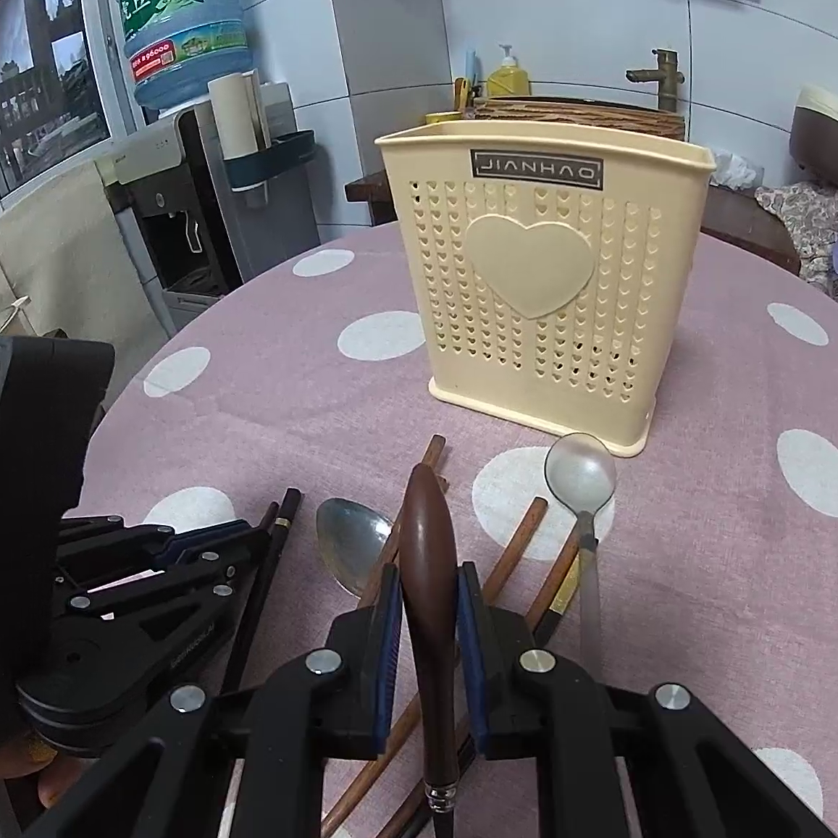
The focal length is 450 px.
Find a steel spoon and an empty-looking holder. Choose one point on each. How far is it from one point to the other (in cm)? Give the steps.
Steel spoon: pixel (352, 533), depth ≈ 19.7 cm
Empty-looking holder: pixel (549, 242), depth ≈ 15.7 cm
Difference across the image ≈ 14.5 cm
Depth difference = 19.7 - 15.7 = 4.0 cm
Distance = sqrt(difference across the image^2 + depth difference^2) = sqrt(14.5^2 + 4.0^2) = 15.0 cm
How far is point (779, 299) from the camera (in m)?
0.32
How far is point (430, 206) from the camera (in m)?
0.17
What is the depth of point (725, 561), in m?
0.17
